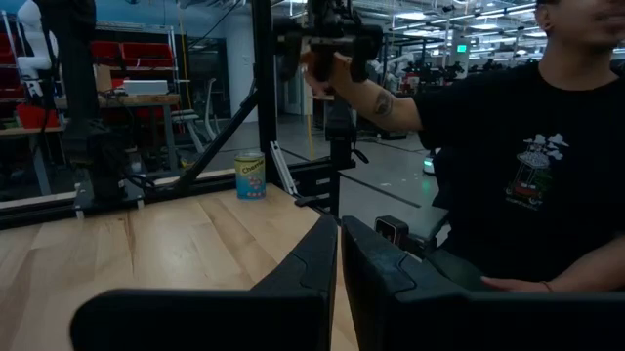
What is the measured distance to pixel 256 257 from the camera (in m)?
0.47

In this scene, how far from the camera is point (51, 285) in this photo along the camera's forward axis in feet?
1.35

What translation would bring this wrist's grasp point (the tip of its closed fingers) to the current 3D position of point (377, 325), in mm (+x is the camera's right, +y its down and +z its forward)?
(4, 13, -40)

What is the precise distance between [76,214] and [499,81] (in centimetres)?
87.1

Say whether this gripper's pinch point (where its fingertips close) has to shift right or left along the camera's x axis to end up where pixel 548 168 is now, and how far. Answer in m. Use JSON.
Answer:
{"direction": "right", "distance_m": 0.389}

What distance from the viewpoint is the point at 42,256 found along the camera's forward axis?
0.48m

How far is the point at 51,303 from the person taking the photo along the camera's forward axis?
0.38 m

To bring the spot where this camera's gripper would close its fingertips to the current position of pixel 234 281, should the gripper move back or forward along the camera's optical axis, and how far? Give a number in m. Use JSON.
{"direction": "forward", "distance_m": 0.310}

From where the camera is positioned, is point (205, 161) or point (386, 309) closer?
point (386, 309)

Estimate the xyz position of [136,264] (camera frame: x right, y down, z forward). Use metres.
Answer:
(-0.262, 0.126, 0.459)

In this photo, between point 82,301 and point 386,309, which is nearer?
point 386,309

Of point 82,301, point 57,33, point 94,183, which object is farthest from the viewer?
point 94,183

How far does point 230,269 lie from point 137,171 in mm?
504

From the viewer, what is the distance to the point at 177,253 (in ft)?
1.60

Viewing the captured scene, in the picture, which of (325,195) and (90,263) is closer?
(90,263)

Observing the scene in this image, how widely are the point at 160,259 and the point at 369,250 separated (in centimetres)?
47.3

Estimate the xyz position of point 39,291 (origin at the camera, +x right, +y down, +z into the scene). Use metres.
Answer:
(-0.353, 0.144, 0.400)

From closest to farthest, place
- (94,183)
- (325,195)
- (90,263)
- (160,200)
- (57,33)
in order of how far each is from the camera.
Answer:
1. (90,263)
2. (57,33)
3. (94,183)
4. (160,200)
5. (325,195)

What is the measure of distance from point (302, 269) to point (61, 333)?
15.86 inches

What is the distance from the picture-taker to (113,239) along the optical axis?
532 millimetres

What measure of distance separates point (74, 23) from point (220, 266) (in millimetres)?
501

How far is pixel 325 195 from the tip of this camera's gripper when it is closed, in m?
0.81

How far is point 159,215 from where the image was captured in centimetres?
62.3

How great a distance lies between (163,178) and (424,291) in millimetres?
842

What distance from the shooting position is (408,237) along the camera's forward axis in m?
0.45

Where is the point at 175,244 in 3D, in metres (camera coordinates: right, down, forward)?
(-0.229, 0.108, 0.515)

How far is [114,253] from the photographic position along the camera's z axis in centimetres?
48.7
